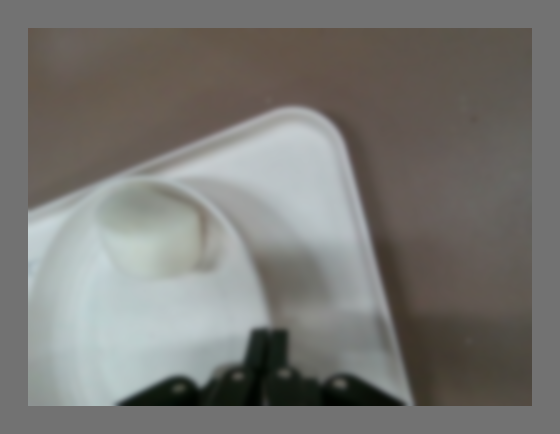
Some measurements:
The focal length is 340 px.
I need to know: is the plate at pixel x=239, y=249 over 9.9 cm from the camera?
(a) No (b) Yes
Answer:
b
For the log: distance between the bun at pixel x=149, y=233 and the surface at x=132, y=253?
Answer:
1.4 cm
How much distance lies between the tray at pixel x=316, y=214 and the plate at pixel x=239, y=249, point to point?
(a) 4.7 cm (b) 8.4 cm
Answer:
a
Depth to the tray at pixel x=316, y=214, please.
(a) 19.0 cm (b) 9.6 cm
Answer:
a
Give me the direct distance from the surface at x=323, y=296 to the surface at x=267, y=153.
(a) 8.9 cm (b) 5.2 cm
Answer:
a
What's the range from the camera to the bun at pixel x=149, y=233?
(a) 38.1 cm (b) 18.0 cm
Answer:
b
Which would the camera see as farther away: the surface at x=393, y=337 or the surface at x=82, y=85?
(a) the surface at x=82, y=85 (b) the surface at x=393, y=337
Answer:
a
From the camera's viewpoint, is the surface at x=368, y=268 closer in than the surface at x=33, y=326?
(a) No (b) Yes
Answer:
b
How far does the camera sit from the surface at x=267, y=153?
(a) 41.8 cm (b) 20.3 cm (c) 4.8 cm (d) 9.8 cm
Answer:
b
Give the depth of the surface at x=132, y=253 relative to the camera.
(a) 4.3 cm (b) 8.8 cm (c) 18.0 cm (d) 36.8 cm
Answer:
c
